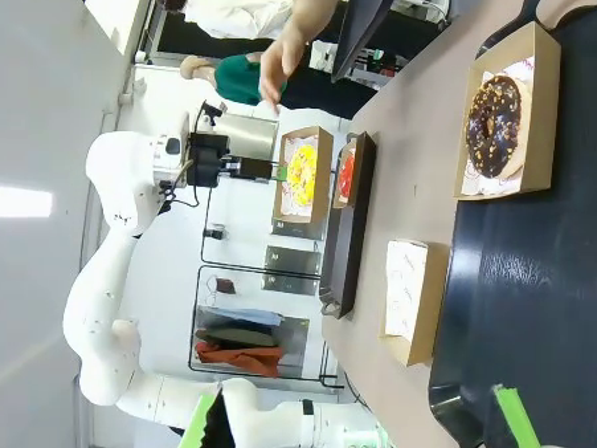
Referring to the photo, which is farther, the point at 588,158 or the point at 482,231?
the point at 482,231

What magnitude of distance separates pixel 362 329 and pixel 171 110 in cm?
364.0

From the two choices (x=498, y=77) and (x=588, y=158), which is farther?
(x=498, y=77)

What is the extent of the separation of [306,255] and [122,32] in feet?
8.33

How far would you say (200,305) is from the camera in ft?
13.54

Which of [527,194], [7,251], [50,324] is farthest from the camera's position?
[50,324]

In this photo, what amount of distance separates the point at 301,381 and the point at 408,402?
3.84 metres

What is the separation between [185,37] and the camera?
4.08 meters

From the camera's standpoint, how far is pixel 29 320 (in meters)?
2.76

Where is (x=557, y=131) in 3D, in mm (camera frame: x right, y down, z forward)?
(201, -77, 335)

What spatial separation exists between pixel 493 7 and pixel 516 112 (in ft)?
0.70

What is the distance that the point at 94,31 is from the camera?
10.074ft

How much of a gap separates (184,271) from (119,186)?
3444 mm

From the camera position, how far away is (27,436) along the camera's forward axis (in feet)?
8.79

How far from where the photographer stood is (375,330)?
75.7 centimetres

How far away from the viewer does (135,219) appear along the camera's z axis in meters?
0.76

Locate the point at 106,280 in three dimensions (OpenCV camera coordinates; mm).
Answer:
(-348, 95, 819)

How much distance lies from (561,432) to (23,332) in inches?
123.38

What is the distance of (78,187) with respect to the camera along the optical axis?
339.4cm

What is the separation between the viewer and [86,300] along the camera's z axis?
0.81 meters

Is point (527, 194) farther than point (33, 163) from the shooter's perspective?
No

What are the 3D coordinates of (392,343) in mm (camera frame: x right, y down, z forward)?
(123, 157, 610)

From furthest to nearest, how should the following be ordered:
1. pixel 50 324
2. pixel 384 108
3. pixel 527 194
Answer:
1. pixel 50 324
2. pixel 384 108
3. pixel 527 194
